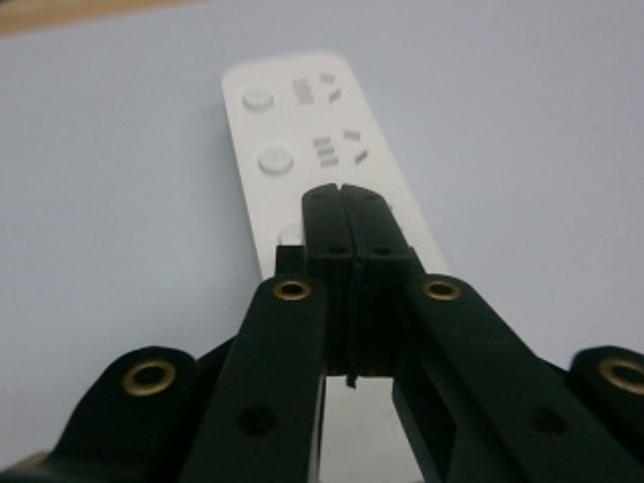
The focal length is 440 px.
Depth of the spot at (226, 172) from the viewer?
9.1 inches
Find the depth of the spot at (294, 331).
2.6 inches
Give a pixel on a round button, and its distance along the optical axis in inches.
(274, 159), 7.4 inches
